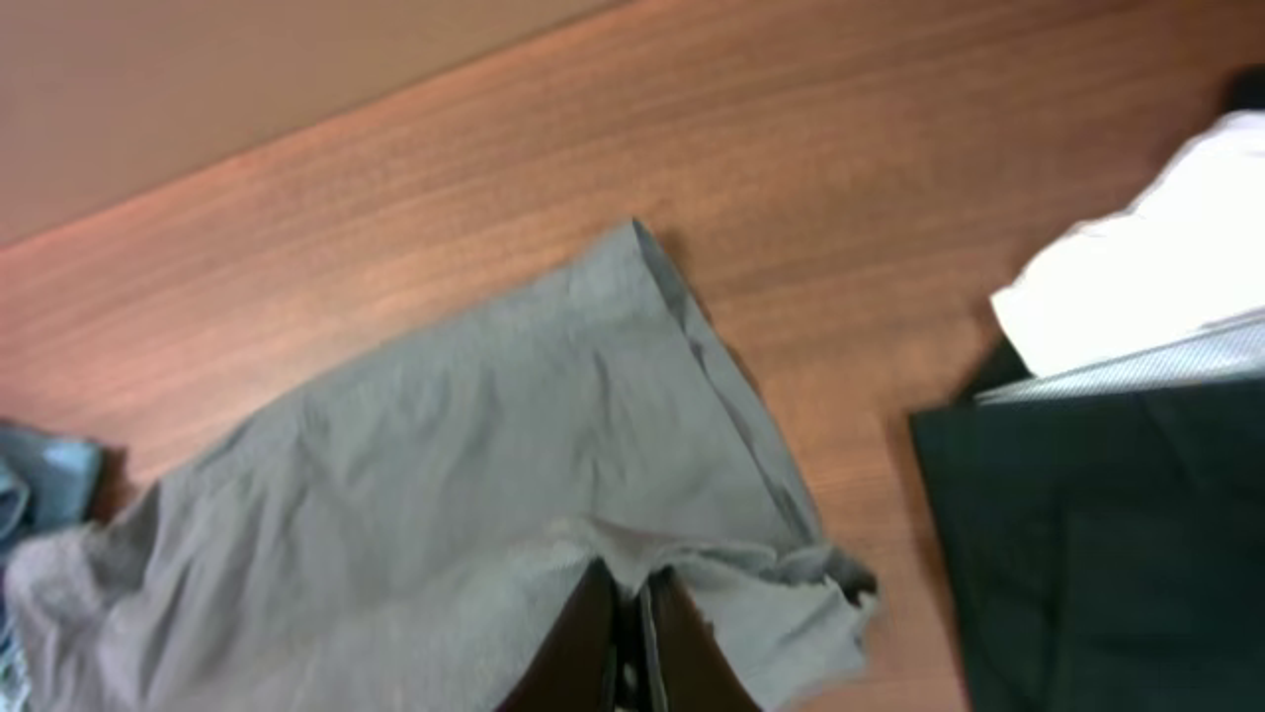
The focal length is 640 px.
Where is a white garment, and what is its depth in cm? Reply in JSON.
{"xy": [1153, 273], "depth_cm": 31.5}
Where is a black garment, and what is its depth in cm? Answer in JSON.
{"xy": [1096, 493], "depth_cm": 29.3}
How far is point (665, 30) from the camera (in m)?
0.440
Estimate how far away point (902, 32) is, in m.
0.395
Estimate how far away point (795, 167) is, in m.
0.393
